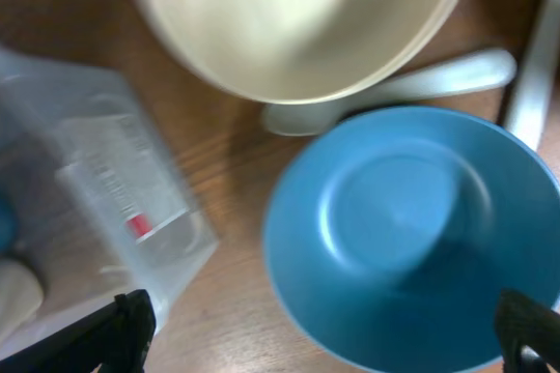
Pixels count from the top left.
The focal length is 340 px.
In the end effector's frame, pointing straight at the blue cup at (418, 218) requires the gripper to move down.
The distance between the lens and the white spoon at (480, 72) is 21.0 cm.
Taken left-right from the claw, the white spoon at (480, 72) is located 10.3 cm to the right.
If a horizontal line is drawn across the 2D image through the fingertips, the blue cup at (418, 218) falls above it.
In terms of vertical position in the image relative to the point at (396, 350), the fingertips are further up.
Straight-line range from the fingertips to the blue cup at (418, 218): 17.2 cm.
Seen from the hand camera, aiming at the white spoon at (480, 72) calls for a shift up.
